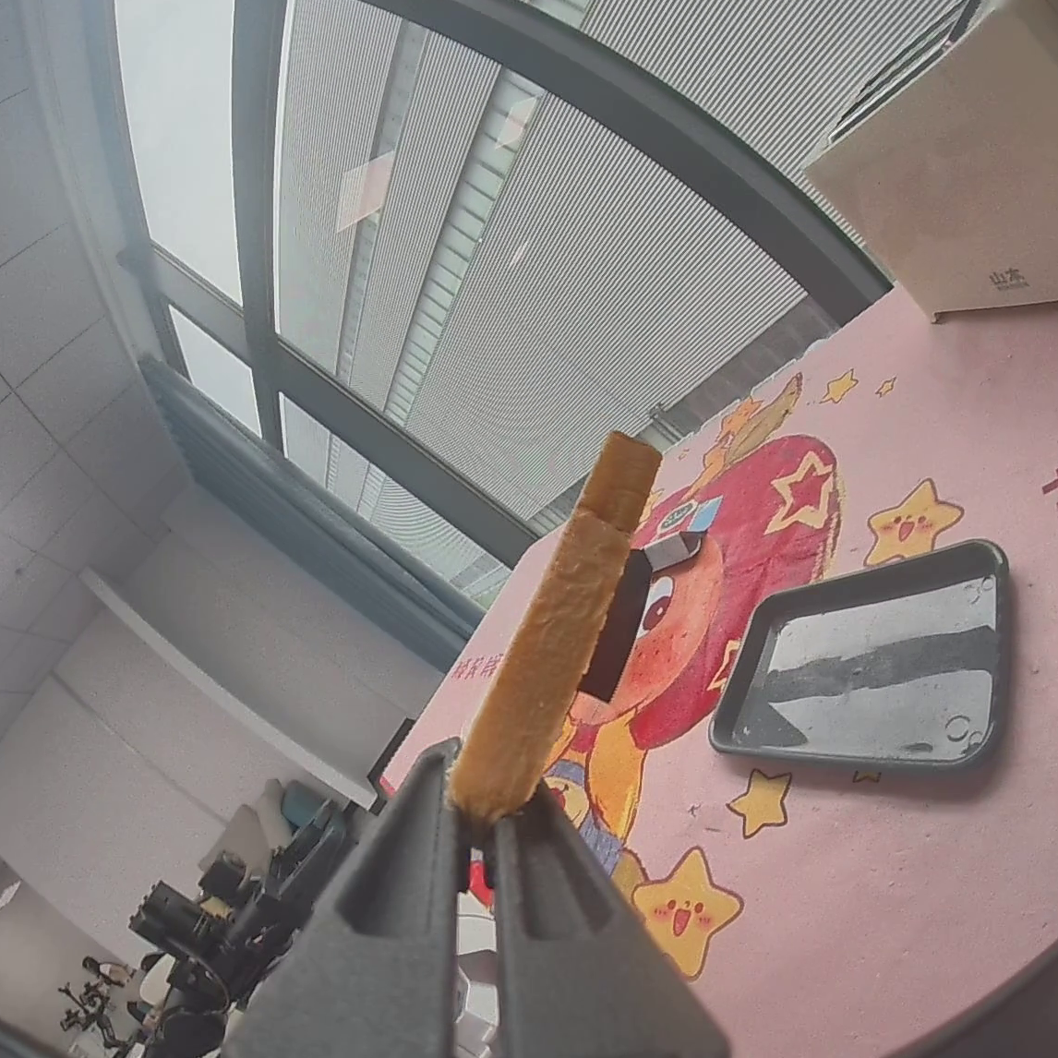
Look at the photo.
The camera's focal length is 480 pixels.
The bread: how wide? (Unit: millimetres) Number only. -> 13
